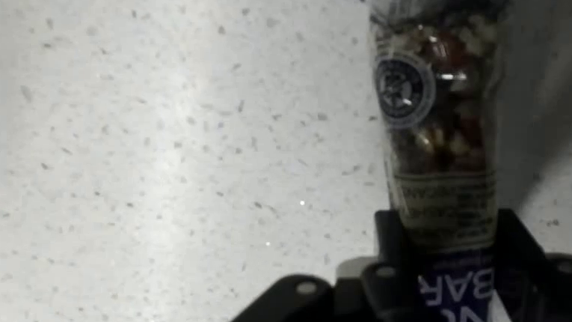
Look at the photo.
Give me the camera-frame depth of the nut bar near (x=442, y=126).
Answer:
13.8 centimetres.
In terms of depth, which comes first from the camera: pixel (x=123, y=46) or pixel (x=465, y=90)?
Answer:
Pixel (x=465, y=90).
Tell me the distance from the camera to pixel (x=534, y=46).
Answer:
16.3 centimetres.
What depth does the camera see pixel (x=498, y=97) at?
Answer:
14.0 centimetres.
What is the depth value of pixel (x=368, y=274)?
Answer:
12.5 centimetres.
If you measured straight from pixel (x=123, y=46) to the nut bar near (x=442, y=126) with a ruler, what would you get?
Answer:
10.4 centimetres.
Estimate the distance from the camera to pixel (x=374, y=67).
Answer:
14.7 centimetres.
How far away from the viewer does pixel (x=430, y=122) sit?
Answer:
13.9 centimetres.
